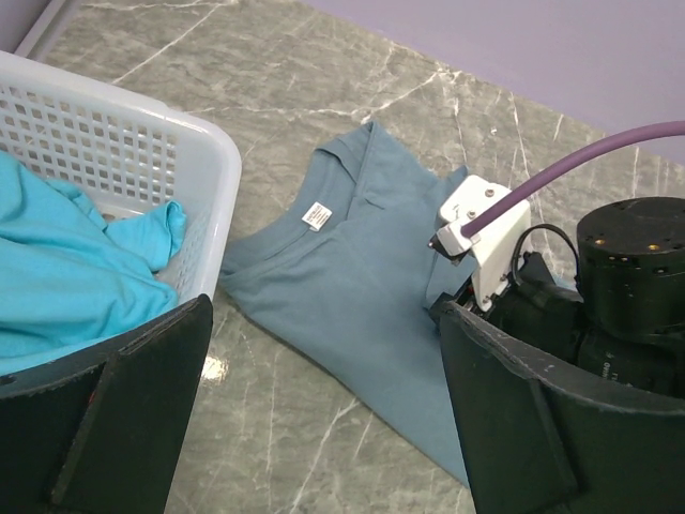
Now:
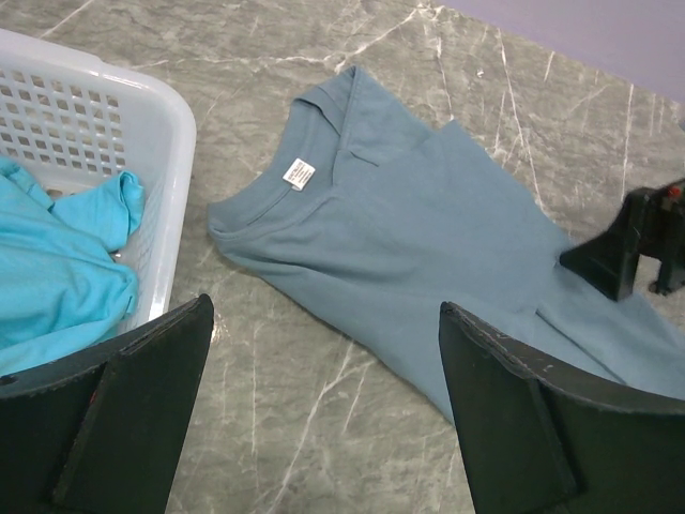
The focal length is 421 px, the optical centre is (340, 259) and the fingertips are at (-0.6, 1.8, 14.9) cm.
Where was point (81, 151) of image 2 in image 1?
[137, 182]
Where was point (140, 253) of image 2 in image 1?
[180, 273]
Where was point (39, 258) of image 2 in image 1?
[93, 272]
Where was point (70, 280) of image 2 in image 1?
[119, 292]
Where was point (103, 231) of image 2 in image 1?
[147, 253]
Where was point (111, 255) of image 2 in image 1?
[153, 274]
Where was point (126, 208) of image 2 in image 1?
[170, 233]
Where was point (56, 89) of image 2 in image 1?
[126, 128]
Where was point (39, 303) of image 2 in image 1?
[92, 310]
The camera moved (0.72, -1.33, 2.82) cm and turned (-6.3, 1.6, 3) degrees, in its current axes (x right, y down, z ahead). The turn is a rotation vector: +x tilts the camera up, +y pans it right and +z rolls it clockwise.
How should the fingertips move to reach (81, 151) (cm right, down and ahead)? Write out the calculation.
In image 1: (137, 182)
Lens distortion: small
With the camera's turn undone = (137, 182) rotated by (6.3, -1.6, -3) degrees = (112, 143)
Parallax in x = 112 − 81 = 31 px
Pixels from centre = 112 − 340 = -228 px
Depth = (focal length × move right − pixels from centre × move ahead) ÷ parallax = (421 × 0.72 − (-228) × 2.82) ÷ 31 = (303.12 − (-642.96)) ÷ 31 = 946.08 ÷ 31 = 30.5 cm
Right of the camera ≈ -19.1 cm
Down from the camera ≈ -8.0 cm
From the fingertips = (right, down, depth) − fingertips = (-19.1, -8.0, 30.5) − (-0.6, 1.8, 14.9) = (-18.5, -9.8, 15.6) cm
Between the fingers? no
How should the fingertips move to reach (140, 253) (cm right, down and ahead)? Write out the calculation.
In image 1: (180, 273)
Lens distortion: small
With the camera's turn undone = (180, 273) rotated by (6.3, -1.6, -3) degrees = (166, 235)
Parallax in x = 166 − 140 = 26 px
Pixels from centre = 166 − 340 = -174 px
Depth = (focal length × move right − pixels from centre × move ahead) ÷ parallax = (421 × 0.72 − (-174) × 2.82) ÷ 26 = (303.12 − (-490.68)) ÷ 26 = 793.8 ÷ 26 = 30.5 cm
Right of the camera = (x − centre x) × depth ÷ focal length = (140 − 340) × 30.5 ÷ 421 = -14.5 cm
Down from the camera = (y − centre y) × depth ÷ focal length = (253 − 259) × 30.5 ÷ 421 = -0.4 cm
From the fingertips = (right, down, depth) − fingertips = (-14.5, -0.4, 30.5) − (-0.6, 1.8, 14.9) = (-13.9, -2.2, 15.6) cm
Between the fingers? no
